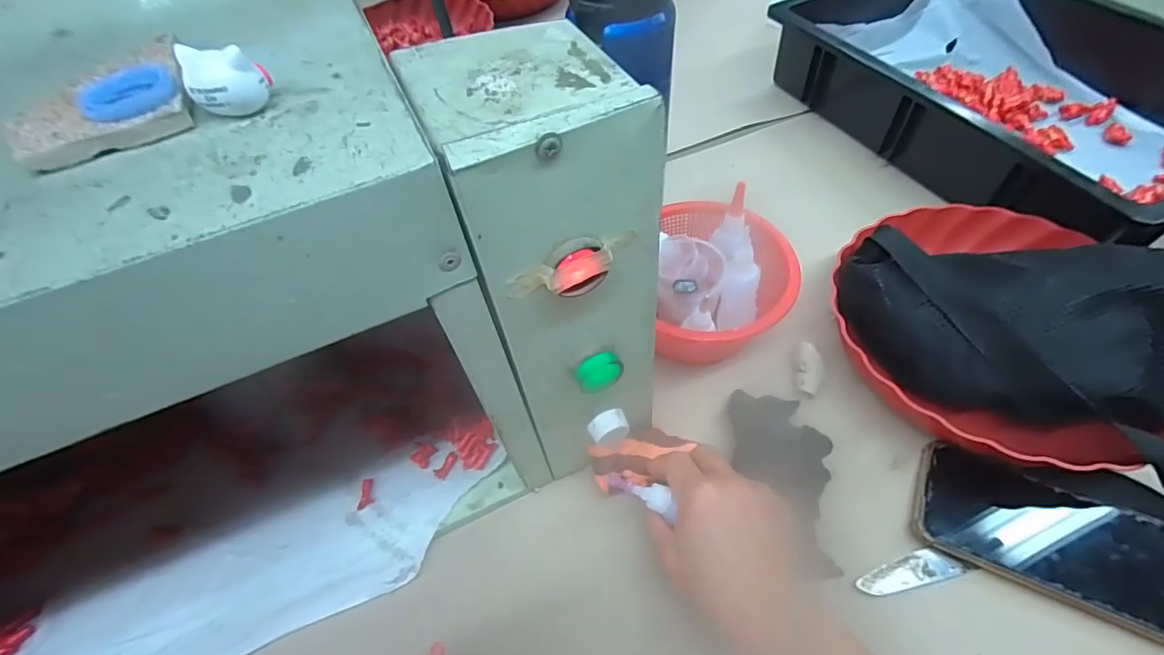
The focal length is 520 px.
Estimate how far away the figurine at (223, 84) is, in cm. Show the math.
Edge pixels: (182, 81), (272, 81)
Real span ~ 3.1 cm
Span in pixels = 272 - 182 = 90 px
Depth = focal length * real span / span in pixels = 520 * 3.1 / 90 = 17.9 cm
